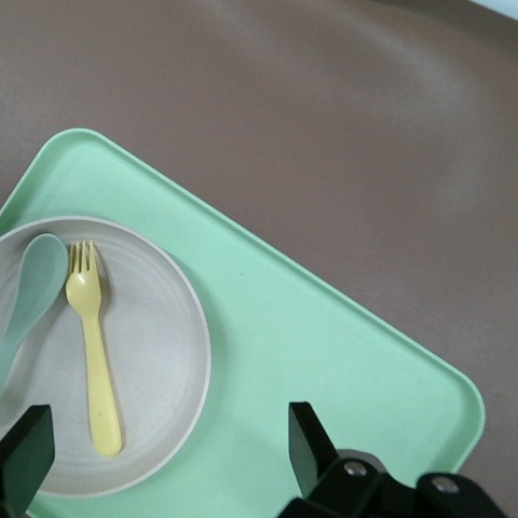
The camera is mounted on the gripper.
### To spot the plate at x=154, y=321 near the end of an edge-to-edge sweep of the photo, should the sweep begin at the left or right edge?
Right

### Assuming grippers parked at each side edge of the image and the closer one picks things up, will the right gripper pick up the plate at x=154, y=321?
No

